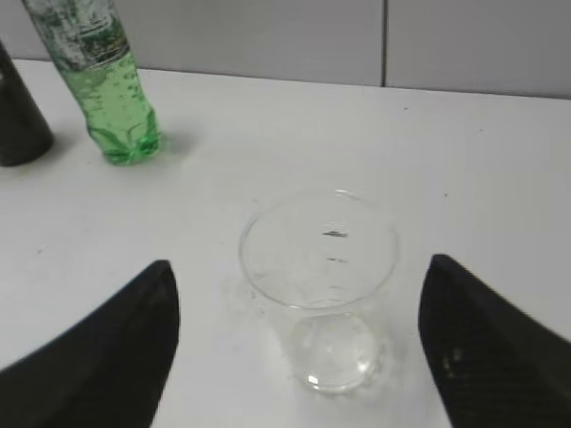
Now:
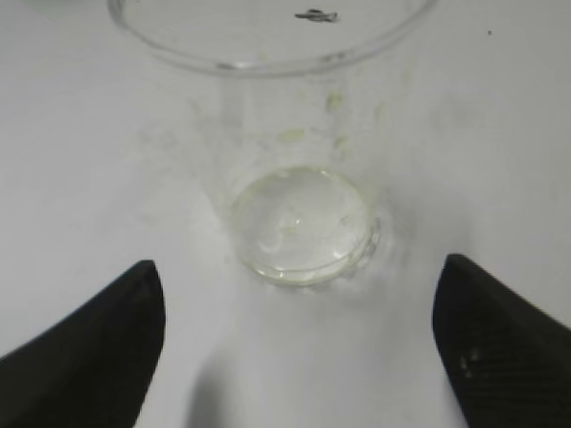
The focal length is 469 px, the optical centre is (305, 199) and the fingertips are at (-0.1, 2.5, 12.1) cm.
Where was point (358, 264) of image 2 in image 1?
[372, 378]
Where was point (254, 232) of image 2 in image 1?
[304, 357]
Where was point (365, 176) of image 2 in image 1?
[373, 315]
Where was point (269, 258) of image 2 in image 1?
[315, 375]
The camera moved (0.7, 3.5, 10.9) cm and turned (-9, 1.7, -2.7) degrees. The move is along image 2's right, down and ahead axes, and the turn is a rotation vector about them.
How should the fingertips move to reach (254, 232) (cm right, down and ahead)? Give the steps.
In image 1: (304, 357)
Lens distortion: small
Corrected for the turn = (304, 357) rotated by (9, -1.7, 2.7) degrees = (285, 278)
Disparity in y = 278 − 232 = 46 px
Pixels from centre = 278 − 199 = 79 px
Depth = (focal length × move down − pixels from centre × move ahead) ÷ disparity = (469 × 3.5 − 79 × 10.9) ÷ 46 = (1641.5 − 861.1) ÷ 46 = 780.4 ÷ 46 = 17.0 cm
Right of the camera = (x − centre x) × depth ÷ focal length = (254 − 305) × 17.0 ÷ 469 = -1.8 cm
Down from the camera = (y − centre y) × depth ÷ focal length = (232 − 199) × 17.0 ÷ 469 = 1.2 cm
Offset = (right, down, depth) − fingertips = (-1.8, 1.2, 17.0) − (-0.1, 2.5, 12.1) = (-1.7, -1.3, 4.9) cm
Would closing now pinch that exact spot? no
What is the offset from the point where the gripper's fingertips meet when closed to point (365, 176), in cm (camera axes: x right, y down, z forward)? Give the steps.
In image 1: (373, 315)
Lens distortion: small
Corrected for the turn = (373, 315) rotated by (9, -1.7, 2.7) degrees = (354, 242)
Disparity in y = 242 − 176 = 66 px
Pixels from centre = 242 − 199 = 43 px
Depth = (focal length × move down − pixels from centre × move ahead) ÷ disparity = (469 × 3.5 − 43 × 10.9) ÷ 66 = (1641.5 − 468.7) ÷ 66 = 1172.8 ÷ 66 = 17.8 cm
Right of the camera = (x − centre x) × depth ÷ focal length = (365 − 305) × 17.8 ÷ 469 = 2.3 cm
Down from the camera = (y − centre y) × depth ÷ focal length = (176 − 199) × 17.8 ÷ 469 = -0.9 cm
Offset = (right, down, depth) − fingertips = (2.3, -0.9, 17.8) − (-0.1, 2.5, 12.1) = (2.4, -3.4, 5.7) cm
Would closing now pinch that exact spot? no
